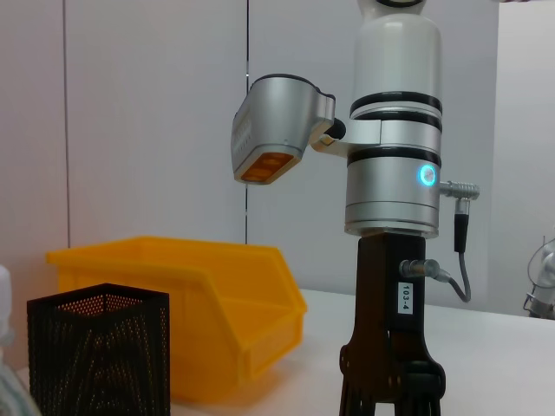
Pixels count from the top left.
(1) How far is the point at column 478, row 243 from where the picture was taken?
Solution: ~79 cm
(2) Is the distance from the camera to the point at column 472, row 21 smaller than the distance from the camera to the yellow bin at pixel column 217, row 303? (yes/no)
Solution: No
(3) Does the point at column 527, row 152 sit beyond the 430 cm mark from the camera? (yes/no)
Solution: No
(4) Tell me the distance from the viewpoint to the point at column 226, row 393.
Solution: ~44 cm
